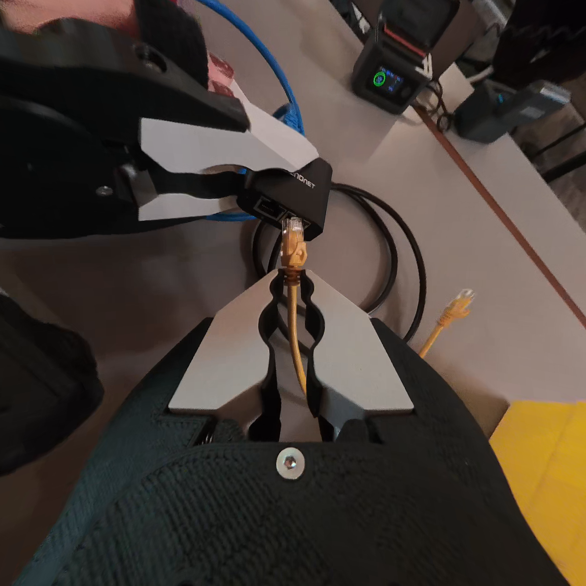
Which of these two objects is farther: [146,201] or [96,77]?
[146,201]

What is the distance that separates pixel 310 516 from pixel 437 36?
430 millimetres

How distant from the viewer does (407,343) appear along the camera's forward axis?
235mm

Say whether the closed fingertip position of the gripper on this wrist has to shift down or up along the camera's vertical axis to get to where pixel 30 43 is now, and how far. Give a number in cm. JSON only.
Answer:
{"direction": "up", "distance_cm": 4.6}

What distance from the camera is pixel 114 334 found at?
156 millimetres

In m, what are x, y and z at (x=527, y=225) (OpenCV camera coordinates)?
(0.343, -0.098, 0.359)

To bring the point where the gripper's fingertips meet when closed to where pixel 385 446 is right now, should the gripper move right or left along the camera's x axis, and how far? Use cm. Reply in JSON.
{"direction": "right", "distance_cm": 2.0}

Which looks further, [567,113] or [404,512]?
[567,113]

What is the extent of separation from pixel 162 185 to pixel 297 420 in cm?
17.3

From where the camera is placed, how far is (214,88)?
0.359ft

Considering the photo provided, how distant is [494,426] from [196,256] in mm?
326

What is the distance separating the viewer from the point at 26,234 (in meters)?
0.105

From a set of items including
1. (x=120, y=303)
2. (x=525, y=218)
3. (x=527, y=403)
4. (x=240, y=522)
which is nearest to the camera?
(x=240, y=522)

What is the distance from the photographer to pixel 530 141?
194.7cm

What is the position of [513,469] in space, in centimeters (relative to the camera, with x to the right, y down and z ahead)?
(17.7, 14.2, 19.7)

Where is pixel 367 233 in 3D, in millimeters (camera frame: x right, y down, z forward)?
(76, -61, 251)

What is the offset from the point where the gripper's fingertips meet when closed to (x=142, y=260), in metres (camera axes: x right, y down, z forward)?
(-0.105, -0.009, 0.019)

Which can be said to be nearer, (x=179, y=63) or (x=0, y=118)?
(x=0, y=118)

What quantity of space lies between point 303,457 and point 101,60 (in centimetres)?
10.9

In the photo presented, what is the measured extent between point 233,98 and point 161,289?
0.125m

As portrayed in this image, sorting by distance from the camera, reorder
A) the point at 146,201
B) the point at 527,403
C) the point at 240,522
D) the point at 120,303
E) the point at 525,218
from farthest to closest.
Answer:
1. the point at 525,218
2. the point at 527,403
3. the point at 120,303
4. the point at 146,201
5. the point at 240,522

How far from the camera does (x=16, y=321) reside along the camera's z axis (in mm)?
63

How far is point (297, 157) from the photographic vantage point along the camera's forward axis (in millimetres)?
136

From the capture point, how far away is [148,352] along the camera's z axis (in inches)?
6.31

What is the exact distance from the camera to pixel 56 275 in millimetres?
153

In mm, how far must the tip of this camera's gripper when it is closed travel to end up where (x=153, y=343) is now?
104

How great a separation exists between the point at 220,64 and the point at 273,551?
0.166m
